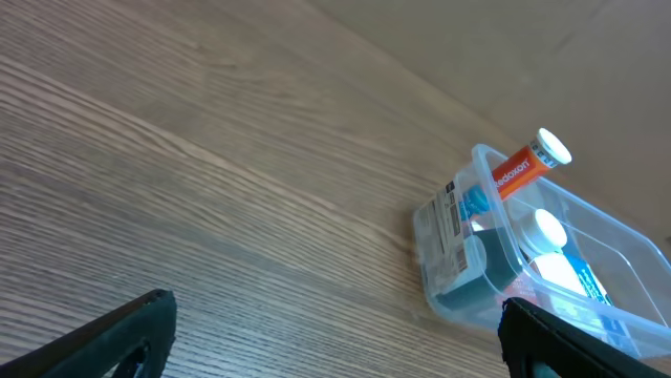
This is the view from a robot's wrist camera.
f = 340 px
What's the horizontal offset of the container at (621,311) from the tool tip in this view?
Something like 21.3 centimetres to the right.
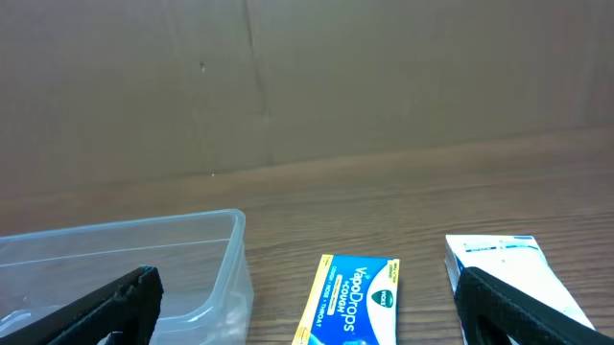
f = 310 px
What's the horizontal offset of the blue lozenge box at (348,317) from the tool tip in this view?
Something like 3.6 centimetres to the right.
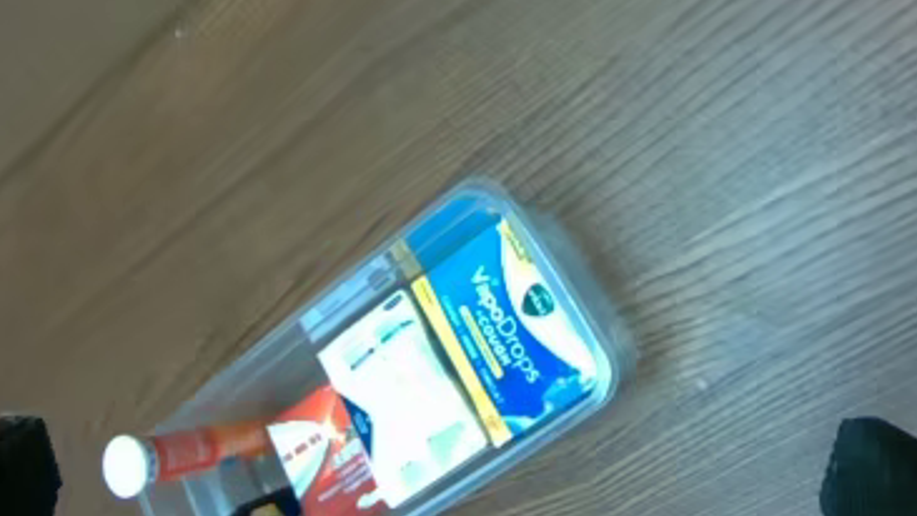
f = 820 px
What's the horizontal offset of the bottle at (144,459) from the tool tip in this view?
Something like 16.7 centimetres to the left.
